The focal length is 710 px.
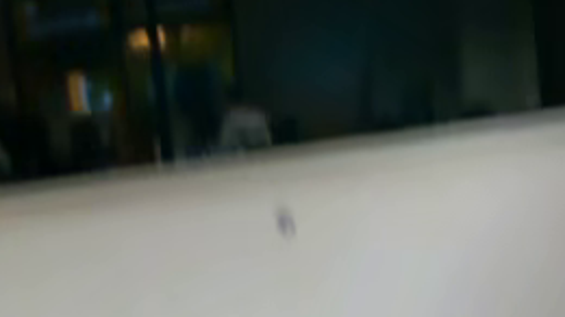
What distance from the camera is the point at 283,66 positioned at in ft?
2.686

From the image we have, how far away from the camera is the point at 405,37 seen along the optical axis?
2.623 feet

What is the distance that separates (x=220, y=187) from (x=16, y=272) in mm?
223

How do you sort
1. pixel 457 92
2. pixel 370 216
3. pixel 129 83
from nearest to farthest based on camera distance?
pixel 370 216 → pixel 457 92 → pixel 129 83

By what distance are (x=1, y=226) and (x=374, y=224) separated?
363mm

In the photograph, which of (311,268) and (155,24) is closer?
(311,268)

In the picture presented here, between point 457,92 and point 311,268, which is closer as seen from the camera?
point 311,268

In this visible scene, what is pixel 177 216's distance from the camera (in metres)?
0.670

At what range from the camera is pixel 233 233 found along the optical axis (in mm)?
669

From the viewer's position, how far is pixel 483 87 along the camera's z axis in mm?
789

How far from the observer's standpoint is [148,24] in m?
0.845

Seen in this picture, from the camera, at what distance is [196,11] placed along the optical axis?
0.832 meters

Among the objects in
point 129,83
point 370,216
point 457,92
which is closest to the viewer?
point 370,216

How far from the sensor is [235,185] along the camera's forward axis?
0.672 metres

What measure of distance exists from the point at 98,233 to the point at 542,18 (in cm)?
49.6

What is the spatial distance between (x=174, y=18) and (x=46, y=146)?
225mm

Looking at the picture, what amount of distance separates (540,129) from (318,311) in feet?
0.846

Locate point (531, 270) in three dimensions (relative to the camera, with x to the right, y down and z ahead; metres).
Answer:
(0.217, 0.102, 0.671)

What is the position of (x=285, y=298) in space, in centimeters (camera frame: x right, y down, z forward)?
(0.1, 13.3, 67.1)

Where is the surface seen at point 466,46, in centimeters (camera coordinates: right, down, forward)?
(18.4, -11.4, 79.1)

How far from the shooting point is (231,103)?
0.828 m

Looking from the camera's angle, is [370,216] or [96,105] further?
[96,105]

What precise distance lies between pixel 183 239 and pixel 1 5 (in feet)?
1.383
